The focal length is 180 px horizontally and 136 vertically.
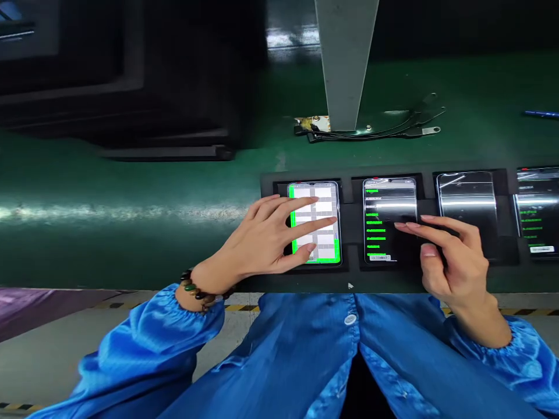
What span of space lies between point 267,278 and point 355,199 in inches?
8.36

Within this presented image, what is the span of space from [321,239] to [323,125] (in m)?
0.249

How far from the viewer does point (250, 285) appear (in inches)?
12.31

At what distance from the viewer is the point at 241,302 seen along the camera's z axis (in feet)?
4.210

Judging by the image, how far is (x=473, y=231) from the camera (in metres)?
0.152

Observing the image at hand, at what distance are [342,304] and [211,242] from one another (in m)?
0.267

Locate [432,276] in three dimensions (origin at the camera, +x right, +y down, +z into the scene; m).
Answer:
(0.159, 0.095, 0.156)

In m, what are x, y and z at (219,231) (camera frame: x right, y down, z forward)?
(-0.096, 0.050, 0.353)

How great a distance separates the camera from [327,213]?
0.267 meters

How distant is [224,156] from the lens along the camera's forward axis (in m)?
0.333

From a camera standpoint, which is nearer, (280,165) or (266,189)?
(266,189)

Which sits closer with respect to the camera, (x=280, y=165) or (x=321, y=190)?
(x=321, y=190)

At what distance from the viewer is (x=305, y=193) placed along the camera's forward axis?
10.88 inches

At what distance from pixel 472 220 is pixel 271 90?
42.1 centimetres

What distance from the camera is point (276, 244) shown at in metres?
0.236

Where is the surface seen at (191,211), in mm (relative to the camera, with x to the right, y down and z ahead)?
(-144, 4, 369)

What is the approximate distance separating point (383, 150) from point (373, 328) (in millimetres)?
348

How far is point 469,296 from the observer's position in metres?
0.148

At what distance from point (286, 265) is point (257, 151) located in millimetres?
247

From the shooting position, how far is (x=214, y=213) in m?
0.354
